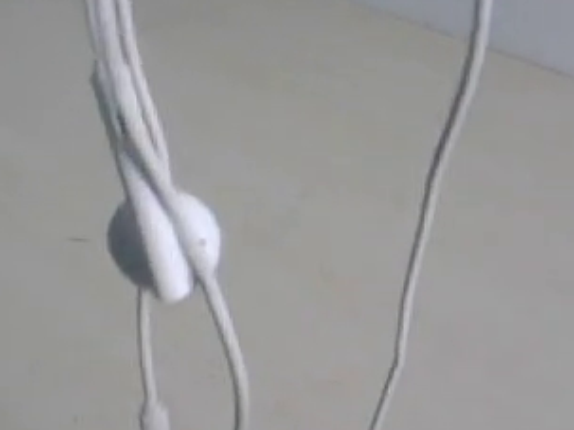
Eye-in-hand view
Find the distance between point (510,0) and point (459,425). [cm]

Best guess: 38.1 cm.

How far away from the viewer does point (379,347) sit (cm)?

Looks like 52.9 cm.

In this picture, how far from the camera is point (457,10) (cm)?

Close to 77.9 cm.

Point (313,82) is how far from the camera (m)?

0.762 m.

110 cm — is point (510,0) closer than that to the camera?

Yep

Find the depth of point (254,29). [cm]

Roughly 83.7 cm.

